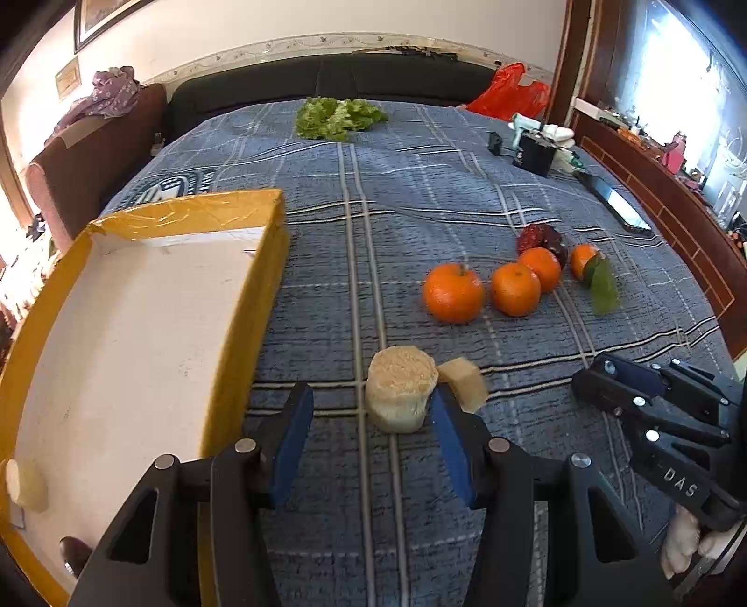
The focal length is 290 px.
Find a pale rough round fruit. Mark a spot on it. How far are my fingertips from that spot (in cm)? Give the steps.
Where the fingertips would meet: pixel (371, 389), depth ≈ 13.1 cm
Pale rough round fruit: pixel (403, 376), depth ≈ 11.8 cm
Ahead = object depth − fingertip depth = 11.8 − 13.1 = -1.3 cm
Right of the fingertips ≈ 1.3 cm
Down from the fingertips ≈ -0.9 cm
Total distance = √(ahead² + right² + down²) = √((-1.3)² + 1.3² + (-0.9)²) = 2.0 cm
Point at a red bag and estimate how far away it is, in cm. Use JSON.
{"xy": [504, 97], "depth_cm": 79.0}
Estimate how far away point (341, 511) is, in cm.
10.7
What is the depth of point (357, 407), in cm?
13.9
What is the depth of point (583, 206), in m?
0.278
